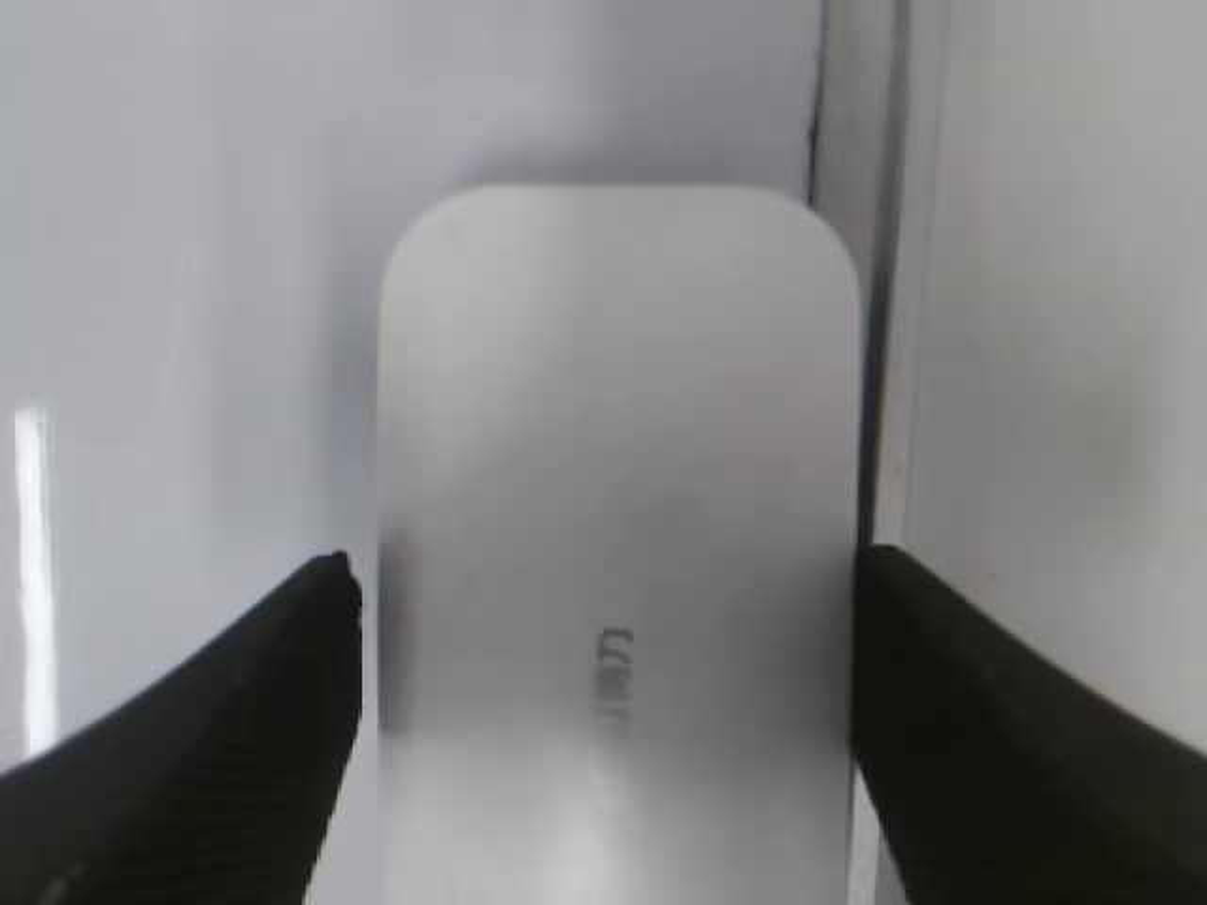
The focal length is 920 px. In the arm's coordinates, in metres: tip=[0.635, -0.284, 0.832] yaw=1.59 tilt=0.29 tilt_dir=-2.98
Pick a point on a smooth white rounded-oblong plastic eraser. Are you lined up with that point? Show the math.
Smooth white rounded-oblong plastic eraser: pixel (621, 568)
Spot straight below the gripper: (598, 611)
Error right in the image ≈ 0.003 m
Error up in the image ≈ 0.008 m
Image right, in the arm's axes = (cos(yaw), sin(yaw)) = (cos(1.59), sin(1.59)) = (-0.019, 1.000)
Image up, in the arm's axes = (-sin(yaw), cos(yaw)) = (-1.000, -0.019)
Move = error right × image right + error up × image up = 0.003 × (-0.019, 1.000) + 0.008 × (-1.000, -0.019) = (-0.008, 0.003) m
New position = tip + move = (0.635, -0.284) + (-0.008, 0.003) = (0.627, -0.281) m
Distance to move = √((-0.008)² + 0.003²) = 0.009 m
Lined up (within 0.02 m)? 0.009 < 0.02, so yes
